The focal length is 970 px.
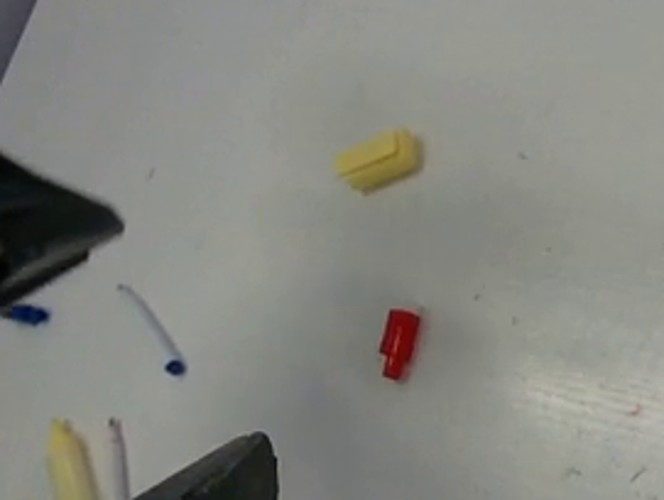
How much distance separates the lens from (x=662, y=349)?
1.315ft

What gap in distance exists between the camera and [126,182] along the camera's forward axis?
679 mm

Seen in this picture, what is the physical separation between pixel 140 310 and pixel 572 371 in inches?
11.86

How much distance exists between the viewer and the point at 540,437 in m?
0.423

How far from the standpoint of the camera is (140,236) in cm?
65.0

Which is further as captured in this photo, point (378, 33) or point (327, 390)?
point (378, 33)

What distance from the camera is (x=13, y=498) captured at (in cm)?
64.0

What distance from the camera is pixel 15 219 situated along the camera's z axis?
41.2 cm

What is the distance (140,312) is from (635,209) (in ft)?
1.064

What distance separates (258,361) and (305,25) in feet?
0.706

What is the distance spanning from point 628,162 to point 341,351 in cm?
17.8

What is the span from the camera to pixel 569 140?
0.469 m

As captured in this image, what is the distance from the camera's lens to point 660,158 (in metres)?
0.434

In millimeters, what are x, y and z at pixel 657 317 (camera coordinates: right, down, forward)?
(143, 29, 407)

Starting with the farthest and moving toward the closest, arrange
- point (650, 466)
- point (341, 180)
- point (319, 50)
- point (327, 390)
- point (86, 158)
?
1. point (86, 158)
2. point (319, 50)
3. point (341, 180)
4. point (327, 390)
5. point (650, 466)

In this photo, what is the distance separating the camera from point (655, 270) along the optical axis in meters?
0.416

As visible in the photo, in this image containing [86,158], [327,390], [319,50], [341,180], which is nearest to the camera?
[327,390]

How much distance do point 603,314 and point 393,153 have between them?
0.152 m

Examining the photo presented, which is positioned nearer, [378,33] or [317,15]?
[378,33]

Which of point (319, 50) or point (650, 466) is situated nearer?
point (650, 466)

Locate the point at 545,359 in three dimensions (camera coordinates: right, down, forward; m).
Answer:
(0.098, 0.050, 0.435)

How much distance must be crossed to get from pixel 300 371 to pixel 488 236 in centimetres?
12.8

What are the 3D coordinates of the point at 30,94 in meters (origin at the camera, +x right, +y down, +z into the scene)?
(-0.225, -0.116, 0.793)
